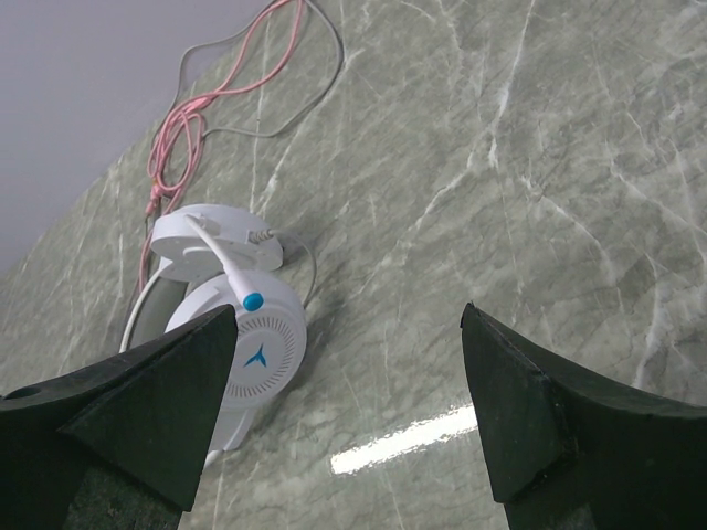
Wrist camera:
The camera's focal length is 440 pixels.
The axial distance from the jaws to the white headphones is 5 inches.
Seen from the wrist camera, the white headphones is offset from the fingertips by 4 inches to the left.
